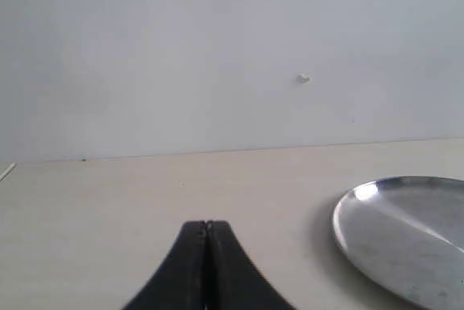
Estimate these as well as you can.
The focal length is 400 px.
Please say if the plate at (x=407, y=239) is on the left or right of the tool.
right
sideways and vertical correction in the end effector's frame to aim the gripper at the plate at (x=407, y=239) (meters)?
right by 0.227 / down by 0.186
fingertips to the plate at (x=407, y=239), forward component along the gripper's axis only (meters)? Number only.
0.283
